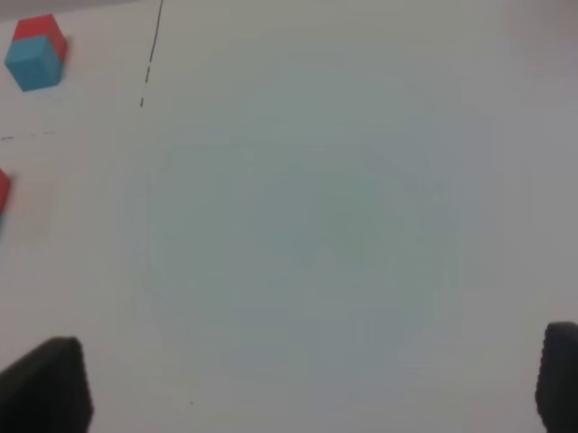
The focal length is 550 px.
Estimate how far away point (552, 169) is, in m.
0.459
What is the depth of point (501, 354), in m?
0.368
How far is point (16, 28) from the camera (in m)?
0.623
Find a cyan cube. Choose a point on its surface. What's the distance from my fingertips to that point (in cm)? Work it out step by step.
Where the fingertips would meet: pixel (302, 354), depth ≈ 12.0 cm
Cyan cube: pixel (32, 62), depth ≈ 58.9 cm
Forward = object depth − fingertip depth = 58.9 − 12.0 = 46.9 cm
Right of the fingertips ≈ -27.6 cm
Down from the fingertips ≈ -19.4 cm
Distance = √(forward² + right² + down²) = √(46.9² + (-27.6)² + (-19.4)²) = 57.8 cm
